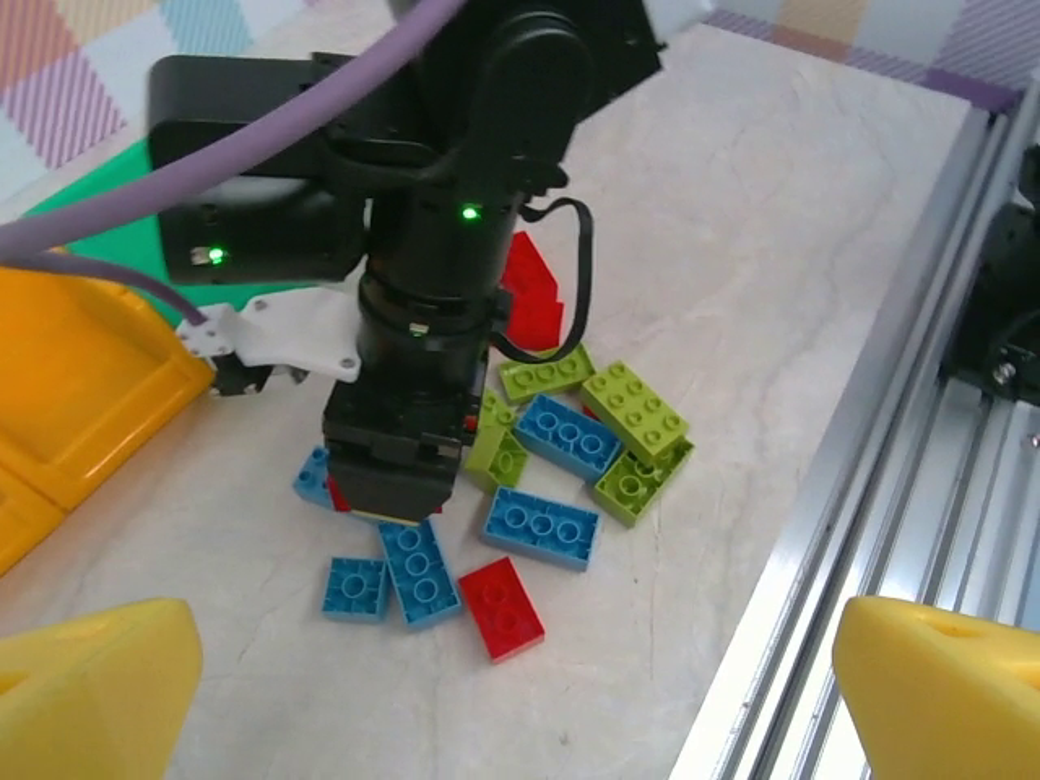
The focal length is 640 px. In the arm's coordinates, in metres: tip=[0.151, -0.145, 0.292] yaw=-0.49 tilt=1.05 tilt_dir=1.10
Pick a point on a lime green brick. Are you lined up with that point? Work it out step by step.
Lime green brick: pixel (615, 394)
Going straight down, the gripper lands at: (530, 764)
Gap right in the picture: about 0.056 m
Gap up in the picture: about 0.195 m
Picture right, in the arm's axes = (cos(yaw), sin(yaw)) = (cos(-0.49), sin(-0.49)) = (0.882, -0.471)
Picture up, in the arm's axes = (-sin(yaw), cos(yaw)) = (0.471, 0.882)
Move = gap right * picture right + gap up * picture up = 0.056 * (0.882, -0.471) + 0.195 * (0.471, 0.882) = (0.141, 0.146) m
New position = tip + move = (0.151, -0.145) + (0.141, 0.146) = (0.292, 0.001) m
Distance to move = sqrt(0.141^2 + 0.146^2) = 0.203 m
Lined up (within 0.02 m)? 0.203 >= 0.02, so no
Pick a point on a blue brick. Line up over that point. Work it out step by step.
Blue brick: pixel (532, 527)
Going straight down, the gripper lands at: (530, 764)
Gap right in the picture: about 0.003 m
Gap up in the picture: about 0.120 m
Picture right, in the arm's axes = (cos(yaw), sin(yaw)) = (cos(-0.49), sin(-0.49)) = (0.882, -0.471)
Picture up, in the arm's axes = (-sin(yaw), cos(yaw)) = (0.471, 0.882)
Move = gap right * picture right + gap up * picture up = 0.003 * (0.882, -0.471) + 0.120 * (0.471, 0.882) = (0.059, 0.104) m
New position = tip + move = (0.151, -0.145) + (0.059, 0.104) = (0.210, -0.041) m
Distance to move = sqrt(0.059^2 + 0.104^2) = 0.120 m
Lined up before moving (within 0.02 m)? 0.120 >= 0.02, so no
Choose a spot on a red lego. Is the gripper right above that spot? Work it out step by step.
Red lego: pixel (499, 605)
Going straight down, the gripper lands at: (530, 764)
Gap right in the picture: about -0.015 m
Gap up in the picture: about 0.076 m
Picture right, in the arm's axes = (cos(yaw), sin(yaw)) = (cos(-0.49), sin(-0.49)) = (0.882, -0.471)
Picture up, in the arm's axes = (-sin(yaw), cos(yaw)) = (0.471, 0.882)
Move = gap right * picture right + gap up * picture up = -0.015 * (0.882, -0.471) + 0.076 * (0.471, 0.882) = (0.023, 0.074) m
New position = tip + move = (0.151, -0.145) + (0.023, 0.074) = (0.174, -0.071) m
Distance to move = sqrt(0.023^2 + 0.074^2) = 0.077 m
Lined up (within 0.02 m)? 0.077 >= 0.02, so no
